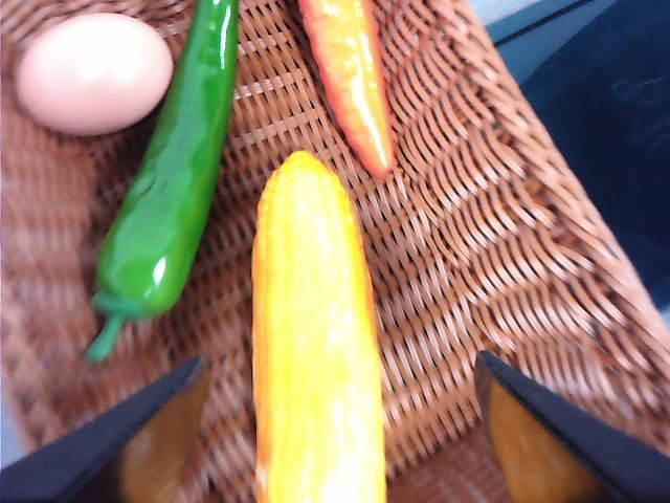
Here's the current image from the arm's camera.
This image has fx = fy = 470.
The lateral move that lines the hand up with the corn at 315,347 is 1 cm left.
